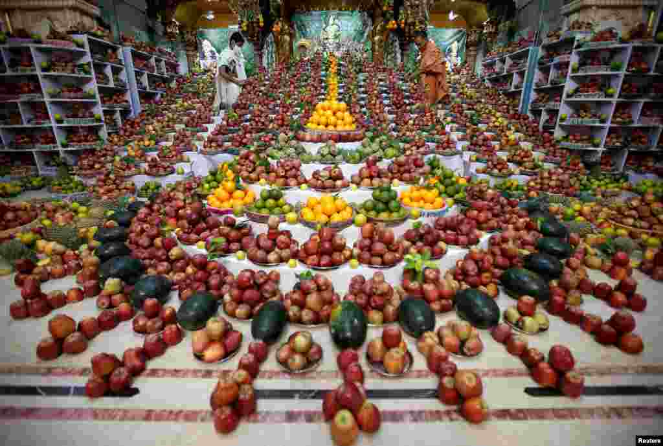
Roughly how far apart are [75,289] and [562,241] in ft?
15.6

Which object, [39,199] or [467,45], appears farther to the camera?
[467,45]

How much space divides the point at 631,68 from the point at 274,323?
1016 centimetres

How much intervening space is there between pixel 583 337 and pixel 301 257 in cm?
233

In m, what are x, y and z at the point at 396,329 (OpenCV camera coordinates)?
(0.43, 0.70, 2.03)

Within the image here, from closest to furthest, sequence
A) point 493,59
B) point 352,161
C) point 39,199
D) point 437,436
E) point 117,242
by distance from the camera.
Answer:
point 437,436 < point 117,242 < point 352,161 < point 39,199 < point 493,59

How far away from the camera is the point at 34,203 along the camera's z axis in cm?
563

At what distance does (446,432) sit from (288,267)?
5.56 feet

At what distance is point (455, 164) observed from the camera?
7305mm

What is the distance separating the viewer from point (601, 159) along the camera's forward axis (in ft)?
26.5

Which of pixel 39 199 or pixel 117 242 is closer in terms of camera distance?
pixel 117 242

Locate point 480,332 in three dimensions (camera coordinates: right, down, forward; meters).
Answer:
(1.16, 0.85, 2.40)

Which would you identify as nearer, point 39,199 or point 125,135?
point 39,199

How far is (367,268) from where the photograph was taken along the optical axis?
9.25 feet

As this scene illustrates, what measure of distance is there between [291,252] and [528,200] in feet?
14.3

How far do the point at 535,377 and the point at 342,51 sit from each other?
58.6 ft

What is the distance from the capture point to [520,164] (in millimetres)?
6820

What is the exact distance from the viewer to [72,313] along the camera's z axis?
267cm

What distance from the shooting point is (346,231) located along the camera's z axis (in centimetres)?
329

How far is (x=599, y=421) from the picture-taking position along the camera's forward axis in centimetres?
176

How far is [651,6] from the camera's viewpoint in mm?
8297

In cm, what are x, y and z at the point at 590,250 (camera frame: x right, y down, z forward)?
(286, 30, 341)

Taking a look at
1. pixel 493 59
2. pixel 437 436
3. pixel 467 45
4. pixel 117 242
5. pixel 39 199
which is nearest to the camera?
pixel 437 436
